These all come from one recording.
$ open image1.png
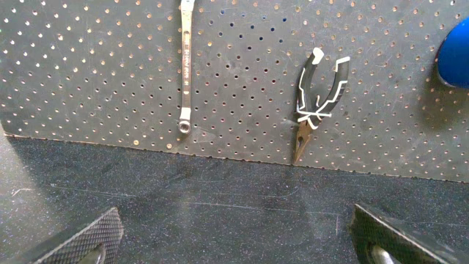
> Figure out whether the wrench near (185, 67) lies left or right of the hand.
Left
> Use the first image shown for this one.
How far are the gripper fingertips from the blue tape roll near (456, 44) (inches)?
14.4in
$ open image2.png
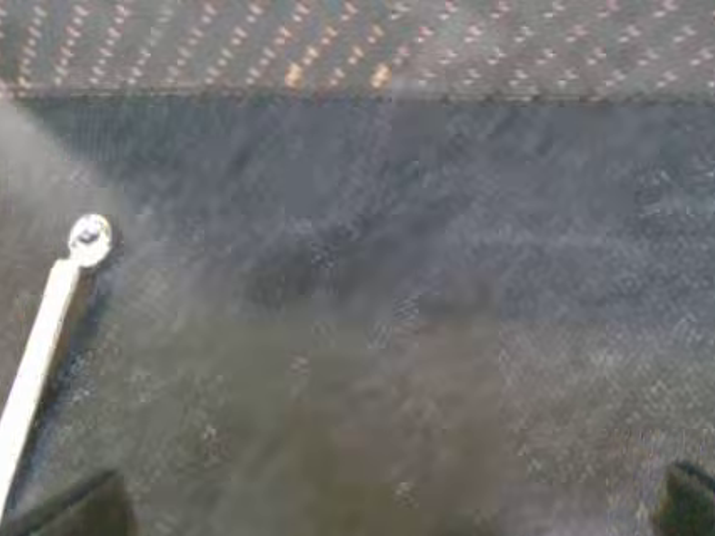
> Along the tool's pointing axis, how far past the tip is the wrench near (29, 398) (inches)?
5.0in
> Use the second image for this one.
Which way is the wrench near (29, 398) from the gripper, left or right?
Left
